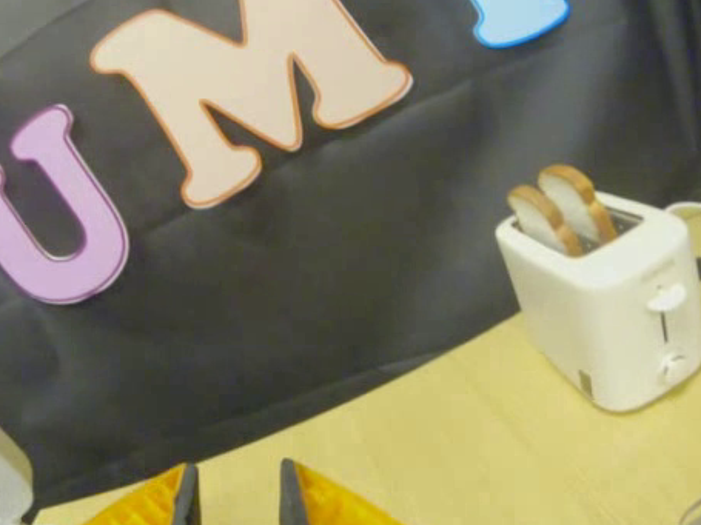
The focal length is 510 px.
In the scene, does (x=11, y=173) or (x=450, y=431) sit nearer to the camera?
(x=450, y=431)

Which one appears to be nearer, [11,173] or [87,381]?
[11,173]

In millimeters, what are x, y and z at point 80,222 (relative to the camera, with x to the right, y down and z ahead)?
(-385, -69, 633)

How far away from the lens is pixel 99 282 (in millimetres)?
657

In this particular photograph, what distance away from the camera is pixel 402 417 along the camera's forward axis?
0.58 m

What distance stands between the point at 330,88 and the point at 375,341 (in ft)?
1.36

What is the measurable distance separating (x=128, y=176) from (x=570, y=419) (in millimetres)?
650

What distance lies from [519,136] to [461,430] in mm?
450

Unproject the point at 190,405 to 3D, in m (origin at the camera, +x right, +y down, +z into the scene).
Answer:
(-0.245, 0.258, 0.718)

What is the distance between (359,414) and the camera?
631mm

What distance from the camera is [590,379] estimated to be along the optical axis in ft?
1.41

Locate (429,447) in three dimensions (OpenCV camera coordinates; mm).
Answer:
(96, 229, 512)

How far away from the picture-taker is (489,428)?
0.50m

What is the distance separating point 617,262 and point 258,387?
0.55 metres

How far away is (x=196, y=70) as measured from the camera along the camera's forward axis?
605 mm

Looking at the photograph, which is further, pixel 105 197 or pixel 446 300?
pixel 446 300

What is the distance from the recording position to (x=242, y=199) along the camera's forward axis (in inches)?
25.92

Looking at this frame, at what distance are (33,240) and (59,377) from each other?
261 millimetres

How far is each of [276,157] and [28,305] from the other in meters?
0.47

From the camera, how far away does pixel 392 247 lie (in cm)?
69.5

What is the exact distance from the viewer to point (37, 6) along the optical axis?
0.54 metres
